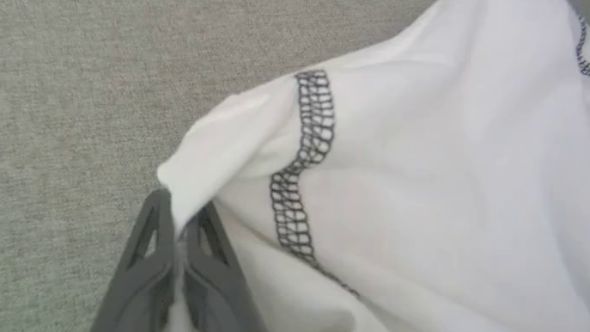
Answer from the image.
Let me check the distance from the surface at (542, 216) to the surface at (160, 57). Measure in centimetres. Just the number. 16.7
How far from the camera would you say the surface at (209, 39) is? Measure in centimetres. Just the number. 18.2
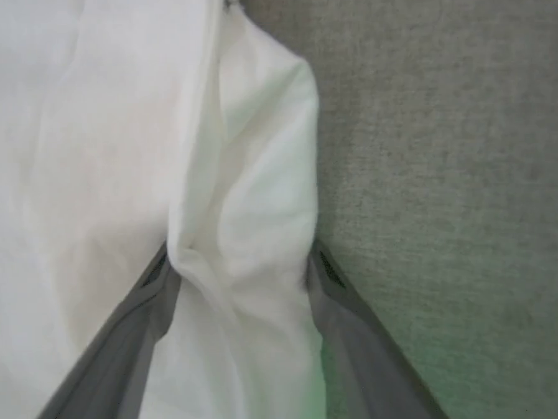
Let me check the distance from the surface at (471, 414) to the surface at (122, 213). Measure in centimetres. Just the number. 12.1
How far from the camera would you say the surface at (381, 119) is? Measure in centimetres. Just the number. 9.0
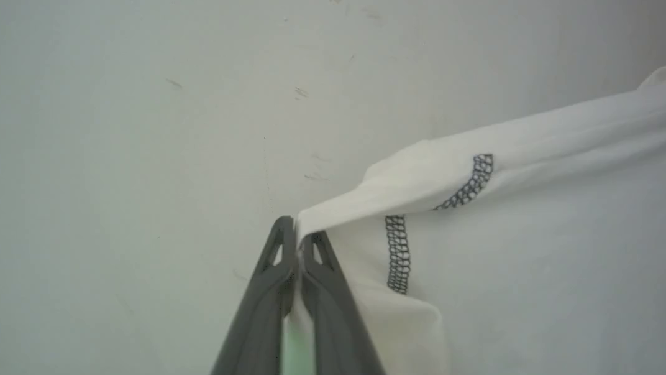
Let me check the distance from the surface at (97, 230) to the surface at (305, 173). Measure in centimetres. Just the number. 23.5
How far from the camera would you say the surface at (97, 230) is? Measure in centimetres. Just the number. 31.0
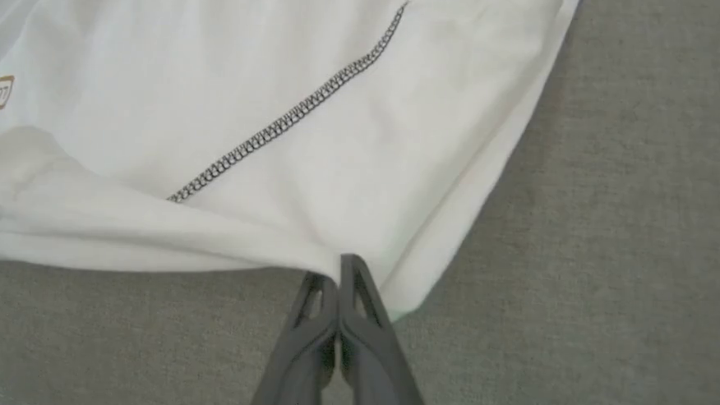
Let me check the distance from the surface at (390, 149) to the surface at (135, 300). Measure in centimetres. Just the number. 14.1
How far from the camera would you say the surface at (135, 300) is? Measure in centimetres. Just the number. 18.7
